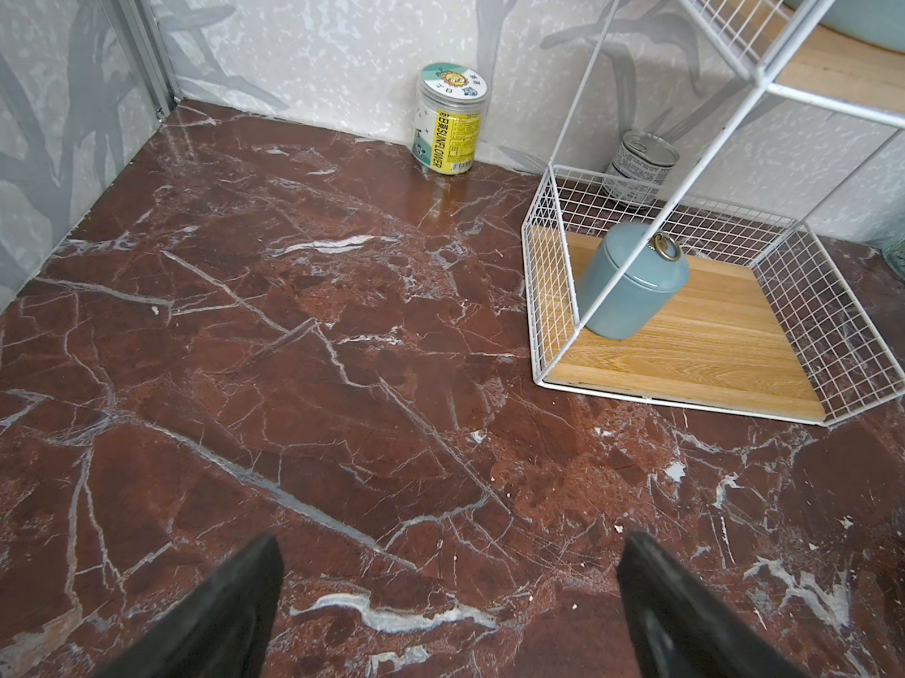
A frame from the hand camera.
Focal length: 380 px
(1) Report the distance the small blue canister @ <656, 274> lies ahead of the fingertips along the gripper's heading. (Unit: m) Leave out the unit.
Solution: 0.233
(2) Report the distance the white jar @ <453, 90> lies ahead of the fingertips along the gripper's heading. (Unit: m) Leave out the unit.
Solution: 0.423
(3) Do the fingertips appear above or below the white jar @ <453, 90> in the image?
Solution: below
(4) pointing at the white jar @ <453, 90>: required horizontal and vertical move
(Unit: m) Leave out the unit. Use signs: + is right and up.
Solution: [+0.005, +0.126]
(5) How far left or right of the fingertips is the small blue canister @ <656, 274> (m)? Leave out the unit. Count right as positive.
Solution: +0.168
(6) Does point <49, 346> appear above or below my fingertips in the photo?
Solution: above
